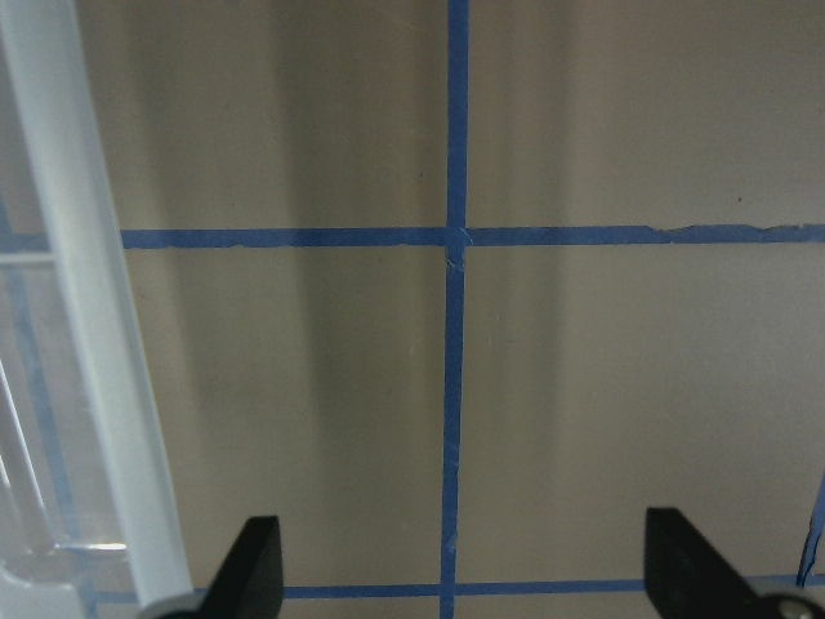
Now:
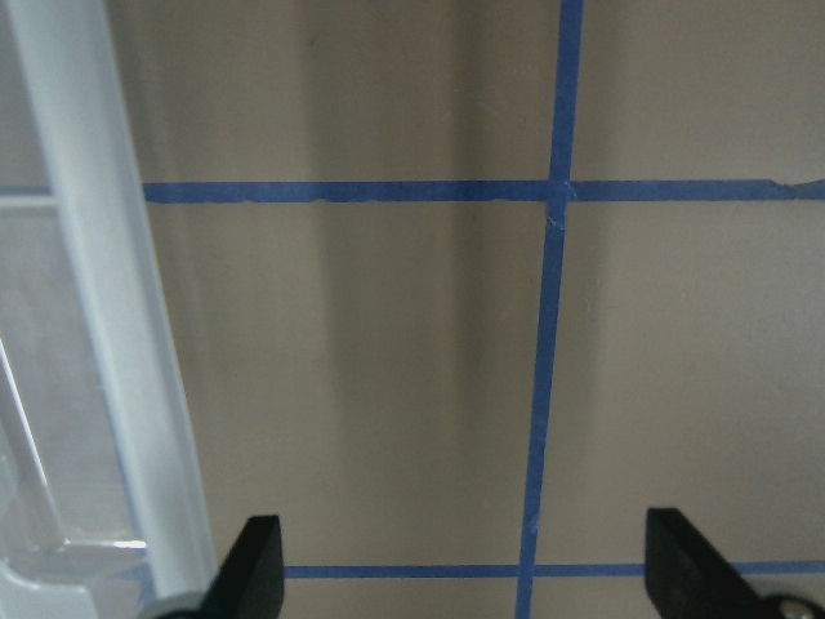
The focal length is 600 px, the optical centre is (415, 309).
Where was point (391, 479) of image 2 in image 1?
[315, 503]
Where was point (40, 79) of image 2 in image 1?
out of view
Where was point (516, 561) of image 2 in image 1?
[437, 580]
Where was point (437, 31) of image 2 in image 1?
[339, 96]
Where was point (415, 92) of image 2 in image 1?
[321, 149]
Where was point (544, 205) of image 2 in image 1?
[444, 249]
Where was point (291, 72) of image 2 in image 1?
[208, 132]
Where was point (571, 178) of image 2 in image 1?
[467, 225]
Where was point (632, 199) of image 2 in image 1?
[523, 244]
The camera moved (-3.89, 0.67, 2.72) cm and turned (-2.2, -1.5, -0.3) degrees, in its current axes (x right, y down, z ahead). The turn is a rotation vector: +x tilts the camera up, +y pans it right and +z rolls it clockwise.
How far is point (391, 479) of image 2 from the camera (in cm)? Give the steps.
Match in image 1: (315, 503)
Lens distortion: small
With the camera's turn undone = (315, 503) rotated by (2.2, 1.5, 0.3) degrees = (331, 477)
Shift in x = 331 − 391 = -60 px
Pixels from centre = 331 − 415 = -84 px
Depth = (focal length × move right − pixels from centre × move ahead) / shift = (600 × (-3.89) − (-84) × 2.72) / (-60) = (-2334 − (-228.48)) / (-60) = -2105.52 / (-60) = 35.1 cm
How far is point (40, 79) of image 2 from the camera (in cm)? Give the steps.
Match in image 1: out of view, so can't triangulate
Estimated depth ≈ 26.9 cm
